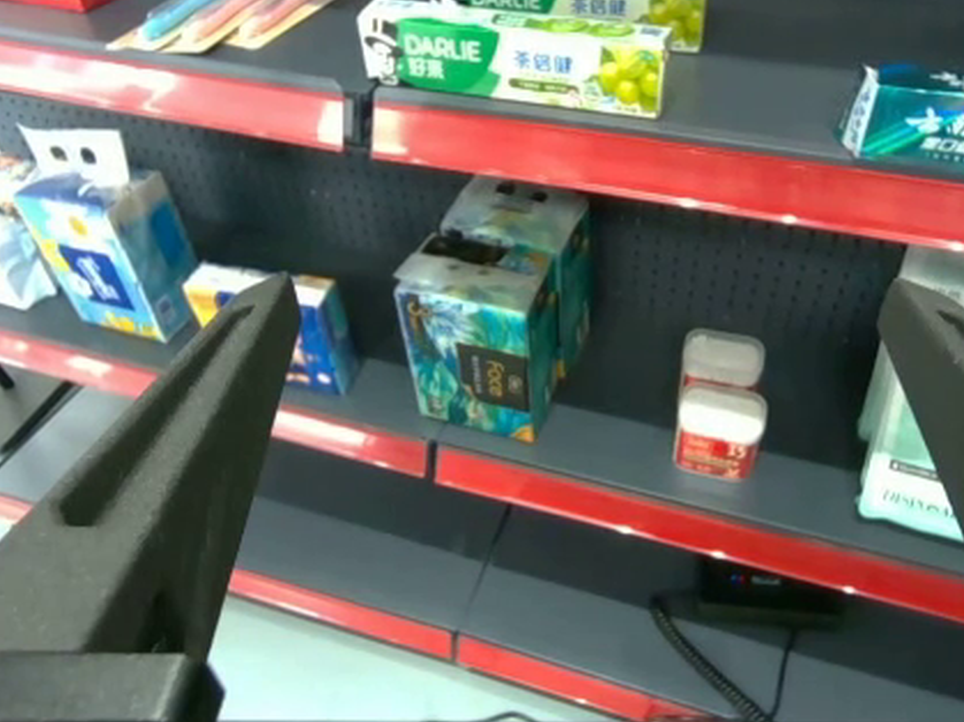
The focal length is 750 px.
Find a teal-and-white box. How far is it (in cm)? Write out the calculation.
Pixel: (106, 228)
Edges: (84, 178), (152, 337)
Apparent size = sqrt((152 - 84)^2 + (337 - 178)^2) = 173 px
True size: about 18.5 cm
Depth = focal length * true size / apparent size = 750 * 18.5 / 173 = 80.2 cm
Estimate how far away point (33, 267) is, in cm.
89.6
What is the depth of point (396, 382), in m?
0.838
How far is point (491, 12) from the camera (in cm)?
50.5
